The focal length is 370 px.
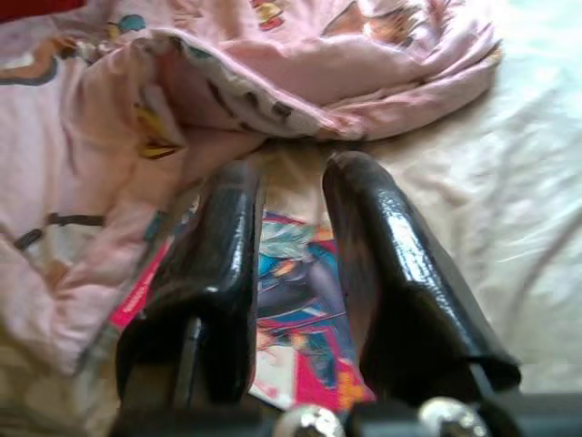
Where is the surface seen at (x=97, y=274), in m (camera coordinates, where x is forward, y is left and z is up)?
(0.299, 0.155, -0.049)

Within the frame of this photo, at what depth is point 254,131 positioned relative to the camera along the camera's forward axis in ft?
1.276

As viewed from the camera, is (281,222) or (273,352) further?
(281,222)

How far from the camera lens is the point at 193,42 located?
12.26 inches

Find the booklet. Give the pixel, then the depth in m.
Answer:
(300, 300), 0.289 m

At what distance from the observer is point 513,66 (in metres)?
0.501

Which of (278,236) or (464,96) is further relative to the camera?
(464,96)

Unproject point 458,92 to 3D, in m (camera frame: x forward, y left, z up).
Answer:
(0.423, -0.204, 0.145)

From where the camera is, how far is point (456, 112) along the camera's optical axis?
1.444 ft

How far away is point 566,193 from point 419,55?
0.218 meters

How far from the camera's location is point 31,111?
366 millimetres

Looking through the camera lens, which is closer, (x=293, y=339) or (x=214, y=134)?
(x=293, y=339)

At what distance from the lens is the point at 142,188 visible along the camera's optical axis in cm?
34.4

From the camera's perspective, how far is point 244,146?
40.0 cm

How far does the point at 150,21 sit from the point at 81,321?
500 millimetres

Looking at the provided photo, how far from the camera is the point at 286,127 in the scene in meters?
0.367

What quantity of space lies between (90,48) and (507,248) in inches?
20.11

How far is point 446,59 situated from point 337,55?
0.463 ft
